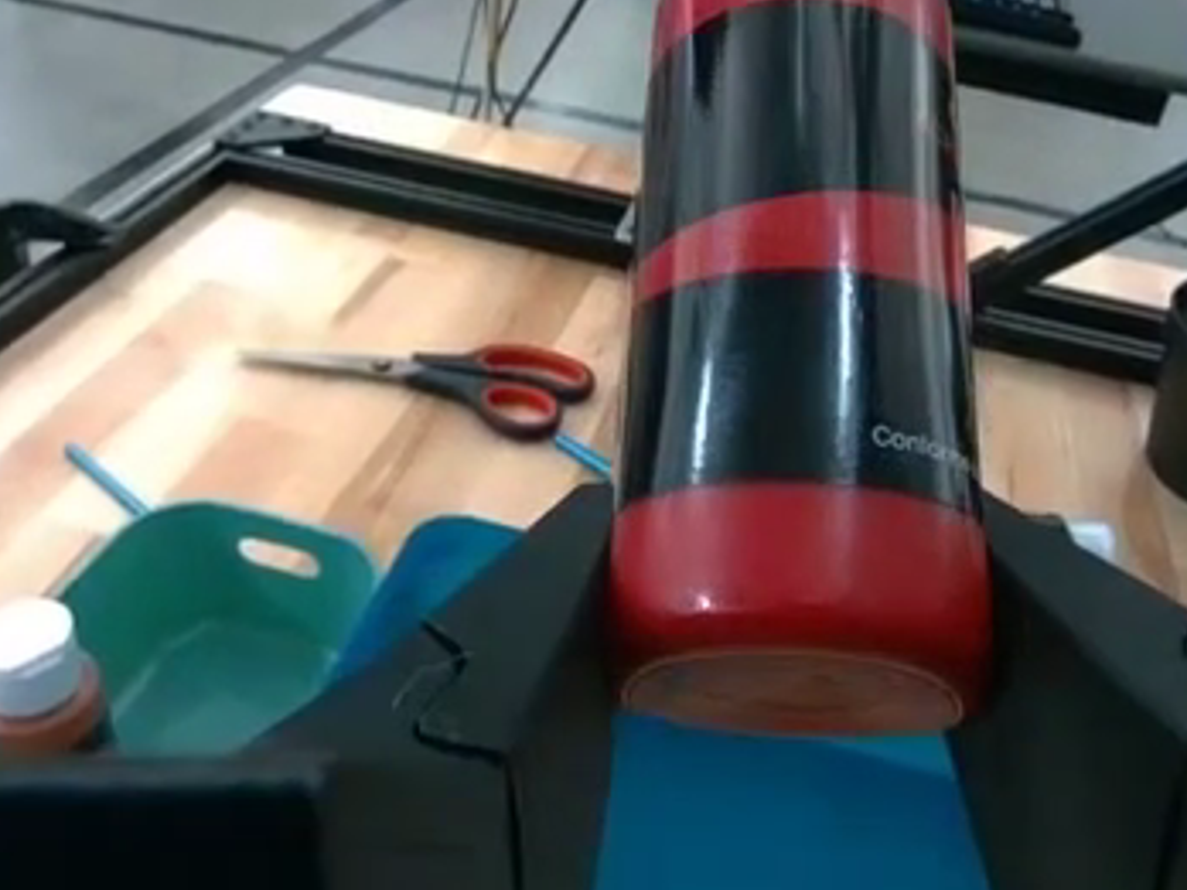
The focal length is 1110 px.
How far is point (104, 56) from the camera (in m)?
3.022
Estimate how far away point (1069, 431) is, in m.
0.655
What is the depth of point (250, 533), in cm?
43.5
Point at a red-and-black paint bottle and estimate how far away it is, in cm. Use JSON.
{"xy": [796, 530], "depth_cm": 7.9}
